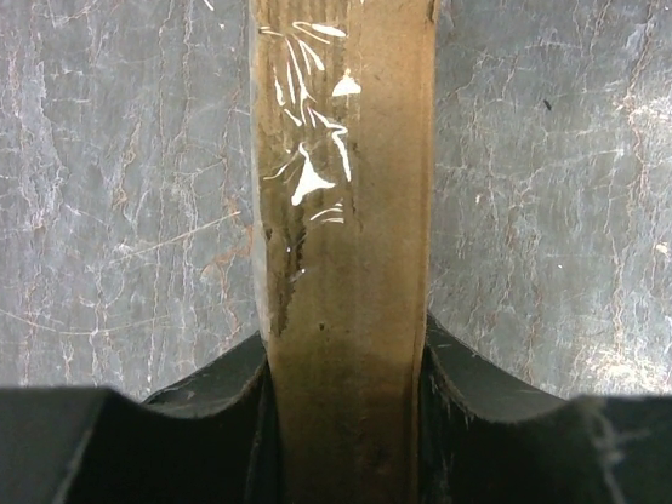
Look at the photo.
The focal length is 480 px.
- Of the two, the spot at (x=444, y=425) and the spot at (x=545, y=318), which one is farther back?
- The spot at (x=545, y=318)
- How far away does the spot at (x=285, y=276) sit from the point where this was shot in centimeters? Roughly is fine.
- ~9cm
- what's the real distance the spot at (x=415, y=122) to the spot at (x=284, y=482)
Use centimeters. Roughly is fine.
- ~8cm
- The spot at (x=415, y=122): less than 4.6cm from camera? Answer yes or no.
- No
- Work out how far the spot at (x=545, y=318) is from the spot at (x=285, y=276). Use centimeters. Roughly is fine.
- ~15cm
- Is the spot at (x=443, y=503) nearer to the camera than the spot at (x=561, y=374), or the other way round?
- The spot at (x=443, y=503)
- Can you measure the spot at (x=561, y=374) to the spot at (x=443, y=503) in centimeters? Roughly is fine.
- ~14cm
